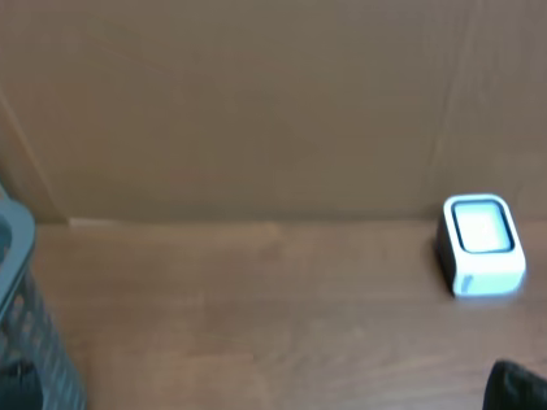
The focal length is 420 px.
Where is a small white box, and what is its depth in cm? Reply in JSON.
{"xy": [477, 239], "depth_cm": 57.0}
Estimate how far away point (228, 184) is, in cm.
72.0
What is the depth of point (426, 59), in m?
0.54
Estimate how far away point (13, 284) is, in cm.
30.1
